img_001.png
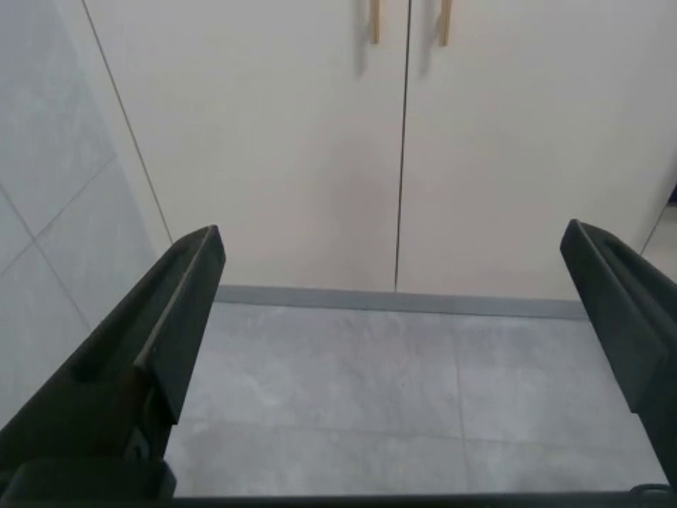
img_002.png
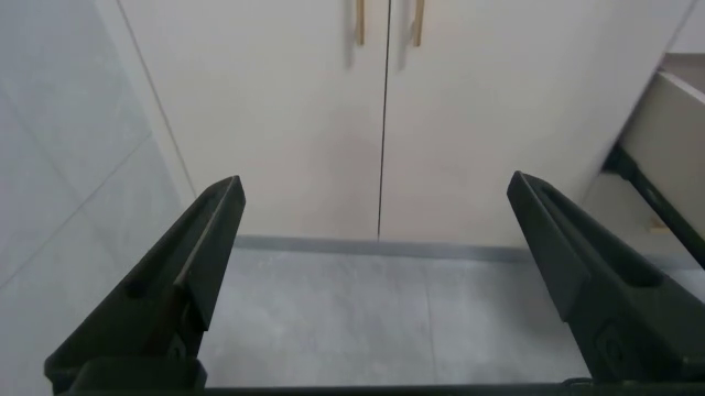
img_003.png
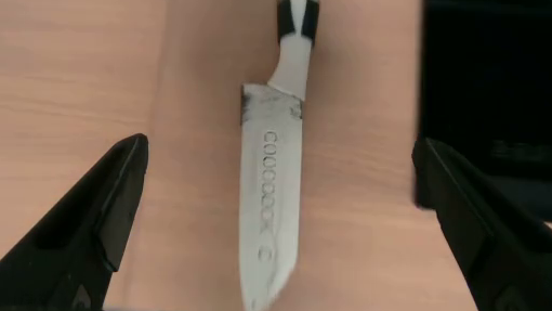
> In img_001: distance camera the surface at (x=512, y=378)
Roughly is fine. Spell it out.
Eight hundred forty-two millimetres.
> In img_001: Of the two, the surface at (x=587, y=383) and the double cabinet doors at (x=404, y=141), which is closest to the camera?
The double cabinet doors at (x=404, y=141).
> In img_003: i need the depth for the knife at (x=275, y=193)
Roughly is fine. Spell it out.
Two hundred forty-eight millimetres.
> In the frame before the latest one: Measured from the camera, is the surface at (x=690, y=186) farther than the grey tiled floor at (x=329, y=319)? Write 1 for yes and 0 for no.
0
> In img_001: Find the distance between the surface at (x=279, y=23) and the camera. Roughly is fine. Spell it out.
Five hundred sixty-one millimetres.
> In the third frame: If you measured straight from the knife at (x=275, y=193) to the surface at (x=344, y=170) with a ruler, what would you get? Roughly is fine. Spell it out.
Fifty-seven millimetres.
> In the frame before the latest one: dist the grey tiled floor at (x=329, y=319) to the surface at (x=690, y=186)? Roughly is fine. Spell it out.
Six hundred eighty-nine millimetres.
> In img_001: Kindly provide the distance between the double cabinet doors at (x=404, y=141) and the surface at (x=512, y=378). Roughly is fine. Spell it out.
Five hundred millimetres.
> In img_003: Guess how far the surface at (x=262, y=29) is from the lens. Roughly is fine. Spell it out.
Two hundred eighty-two millimetres.
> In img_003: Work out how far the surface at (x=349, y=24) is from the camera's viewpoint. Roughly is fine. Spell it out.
Two hundred eighty-four millimetres.
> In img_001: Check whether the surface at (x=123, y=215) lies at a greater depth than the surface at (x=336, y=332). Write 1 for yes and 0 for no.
0
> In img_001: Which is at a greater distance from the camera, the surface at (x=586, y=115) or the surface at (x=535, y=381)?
The surface at (x=535, y=381).
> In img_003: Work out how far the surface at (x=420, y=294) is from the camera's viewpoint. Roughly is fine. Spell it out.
Two hundred fifty-three millimetres.
